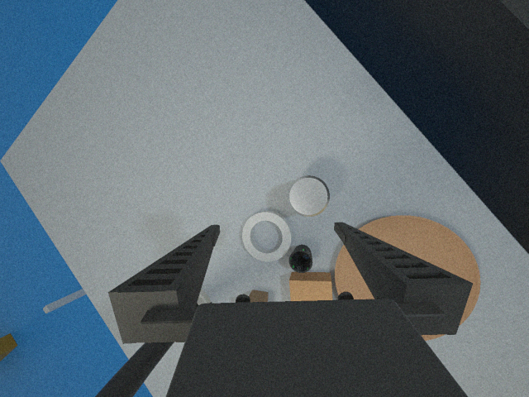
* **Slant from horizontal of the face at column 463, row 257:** 24°
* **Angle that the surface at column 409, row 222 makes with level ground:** 25°
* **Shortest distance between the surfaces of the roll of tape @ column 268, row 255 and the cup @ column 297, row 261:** 11 millimetres
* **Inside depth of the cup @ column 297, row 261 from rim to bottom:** 53 millimetres
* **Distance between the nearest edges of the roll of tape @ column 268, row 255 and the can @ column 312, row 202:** 45 millimetres
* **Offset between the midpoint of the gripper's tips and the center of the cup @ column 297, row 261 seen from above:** 133 millimetres
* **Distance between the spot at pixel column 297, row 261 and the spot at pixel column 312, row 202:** 175 millimetres
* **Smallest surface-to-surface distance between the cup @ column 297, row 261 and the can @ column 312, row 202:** 78 millimetres
